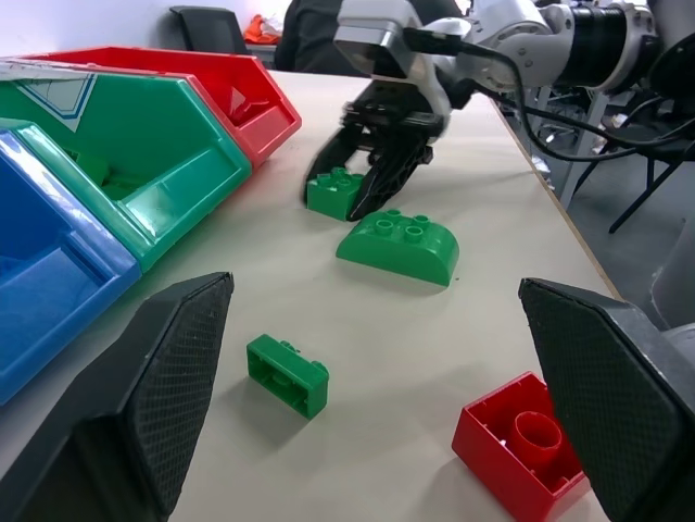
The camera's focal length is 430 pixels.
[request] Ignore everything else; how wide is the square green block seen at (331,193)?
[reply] 33 millimeters
